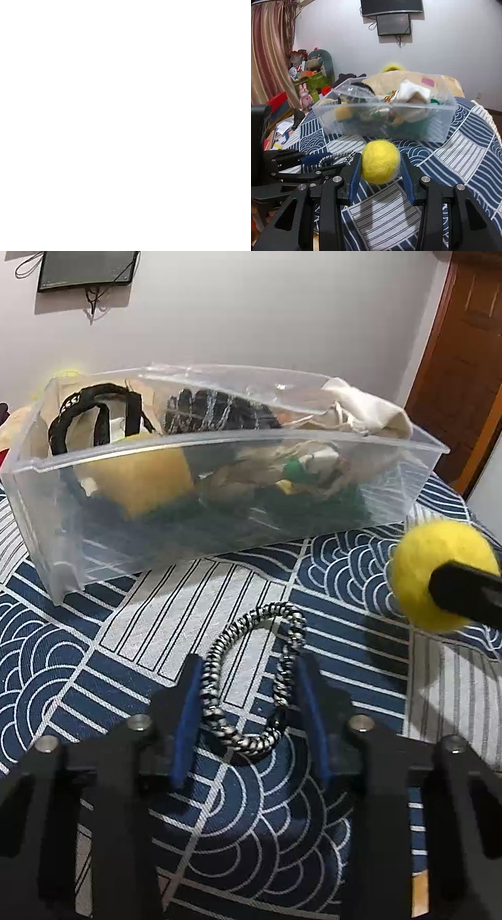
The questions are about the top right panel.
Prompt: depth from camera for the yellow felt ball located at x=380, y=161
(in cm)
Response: 10.1

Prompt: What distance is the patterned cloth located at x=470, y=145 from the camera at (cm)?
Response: 15.4

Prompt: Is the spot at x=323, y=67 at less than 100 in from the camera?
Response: Yes

